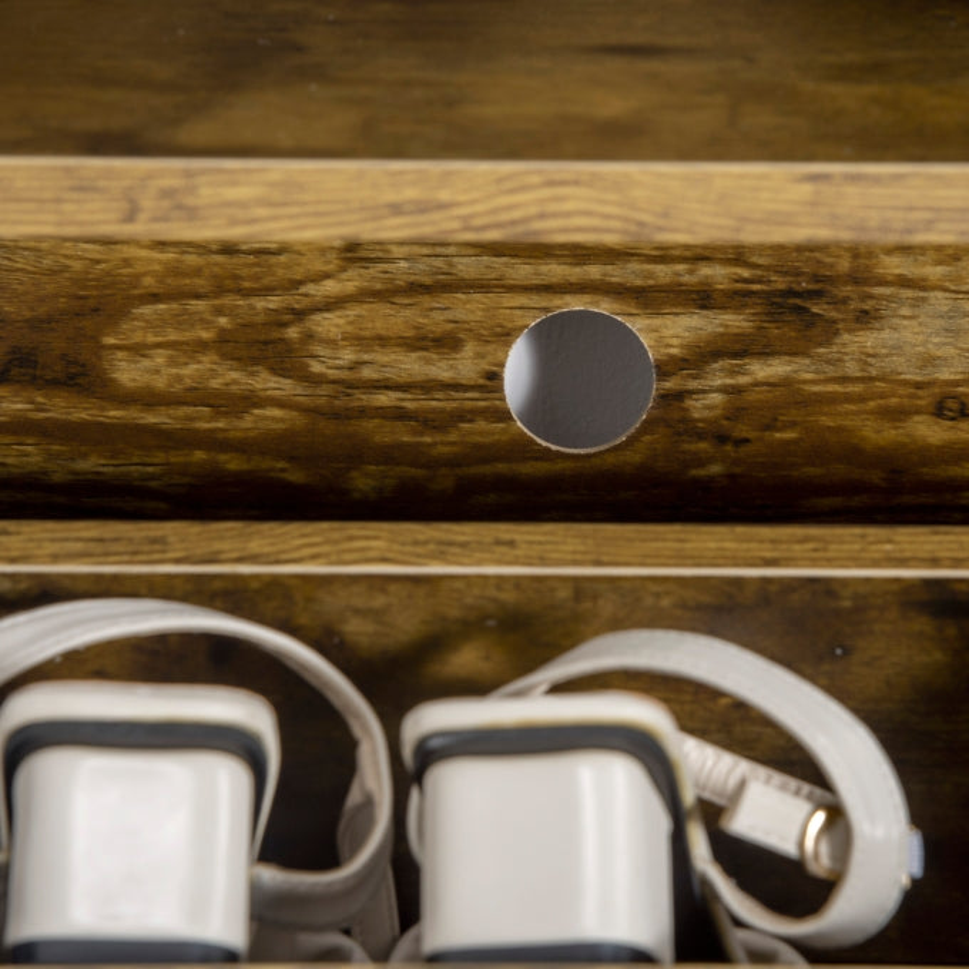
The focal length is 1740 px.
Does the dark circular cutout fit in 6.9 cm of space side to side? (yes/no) Yes
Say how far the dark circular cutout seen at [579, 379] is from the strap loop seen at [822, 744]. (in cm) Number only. 12.0
